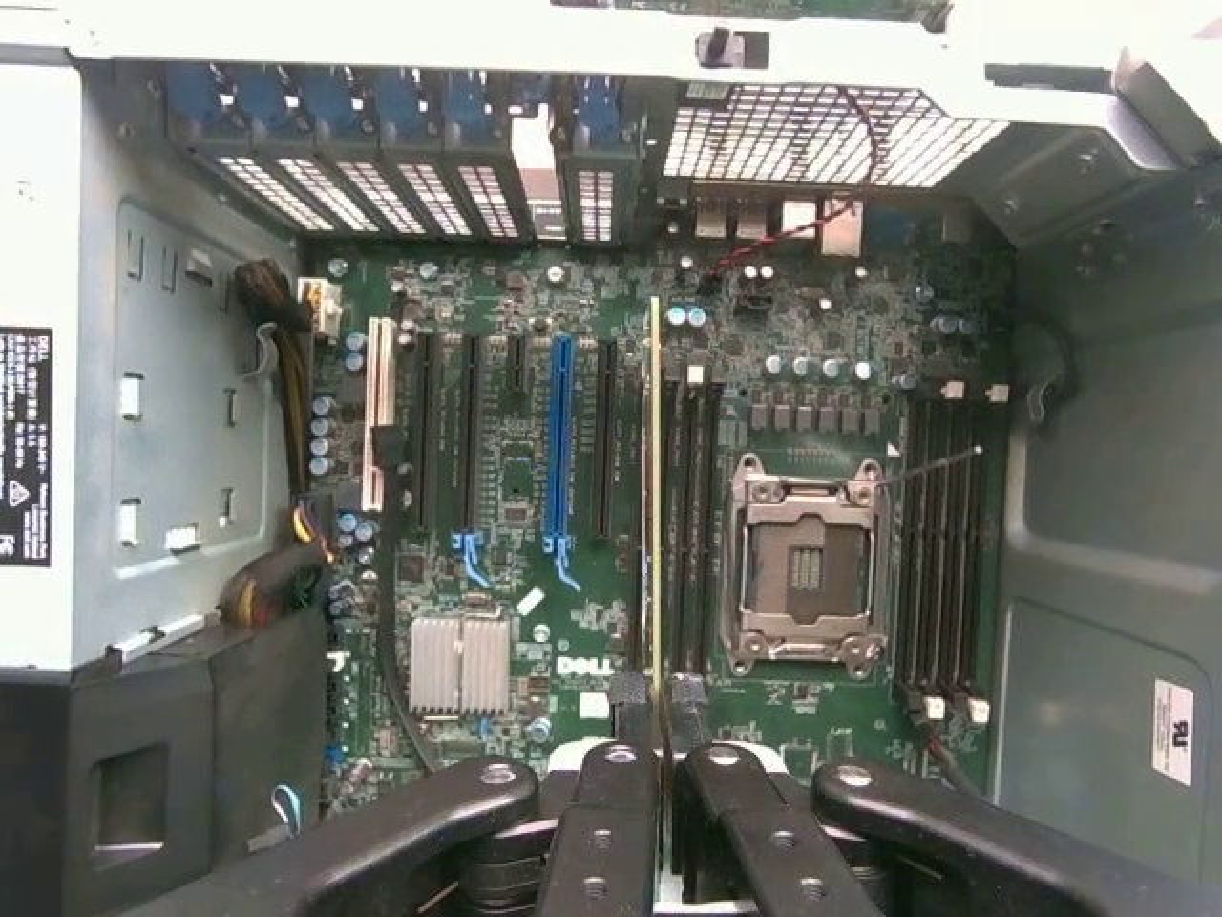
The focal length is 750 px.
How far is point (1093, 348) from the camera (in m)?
0.29
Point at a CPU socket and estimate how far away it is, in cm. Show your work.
Pixel: (799, 568)
Edges: (802, 660), (807, 479)
Apparent size = √((807 − 802)² + (660 − 479)²) = 181 px
Actual size ≈ 8.3 cm
Distance = focal length × actual size ÷ apparent size = 750 × 8.3 ÷ 181 = 34.4 cm
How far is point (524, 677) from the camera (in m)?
0.35
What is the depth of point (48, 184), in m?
0.20
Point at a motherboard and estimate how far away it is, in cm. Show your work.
Pixel: (812, 396)
Edges: (334, 522), (1000, 490)
Apparent size = √((1000 − 334)² + (522 − 490)²) = 667 px
Actual size ≈ 30.8 cm
Distance = focal length × actual size ÷ apparent size = 750 × 30.8 ÷ 667 = 34.6 cm
